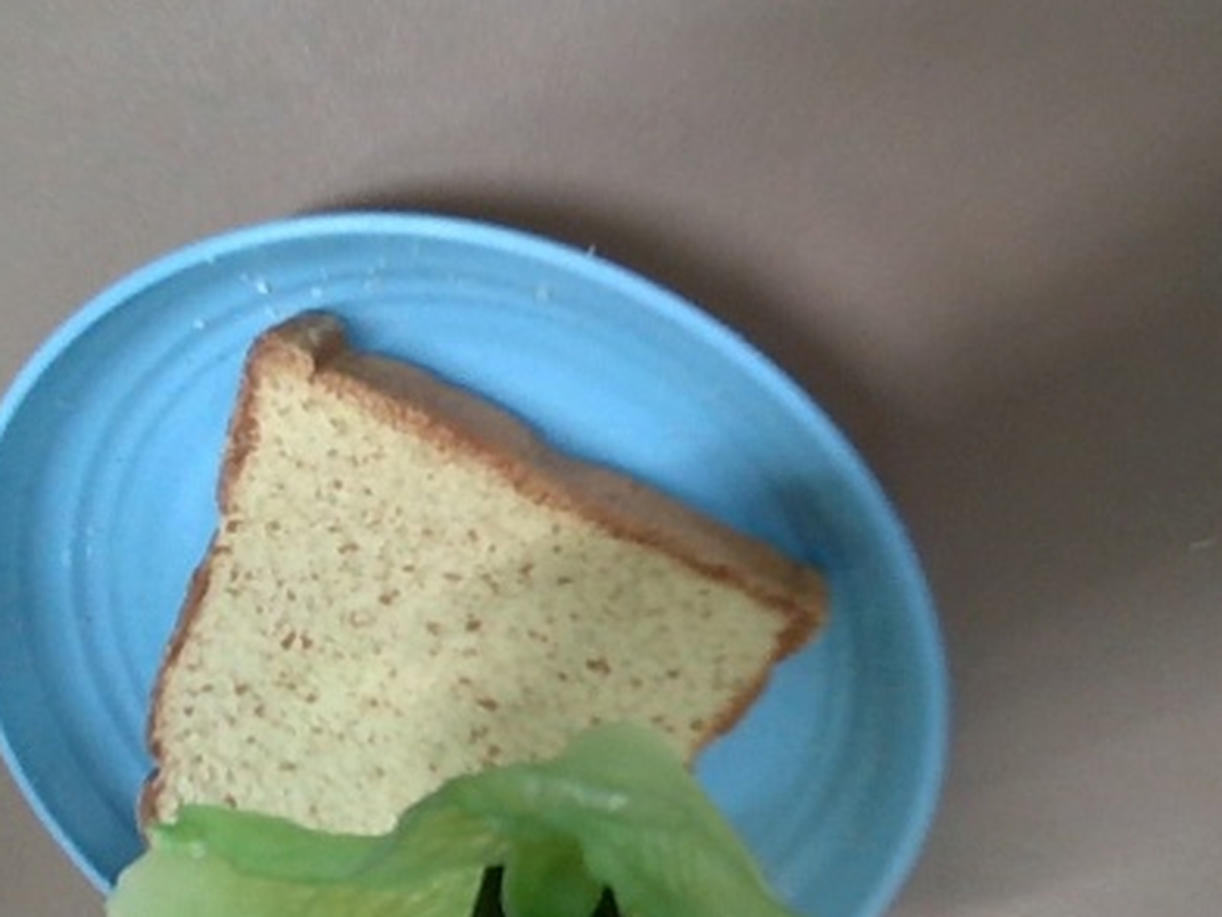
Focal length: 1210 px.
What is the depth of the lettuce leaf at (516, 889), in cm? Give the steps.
Real size ≈ 9.1 cm
Edges: (108, 914), (762, 875)
Apparent size = √((762 - 108)² + (914 - 875)²) = 655 px
Distance from the camera = focal length · real size / apparent size = 1210 · 9.1 / 655 = 16.8 cm
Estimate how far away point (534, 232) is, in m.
0.23
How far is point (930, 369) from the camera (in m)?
0.23
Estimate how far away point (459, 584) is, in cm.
22.9
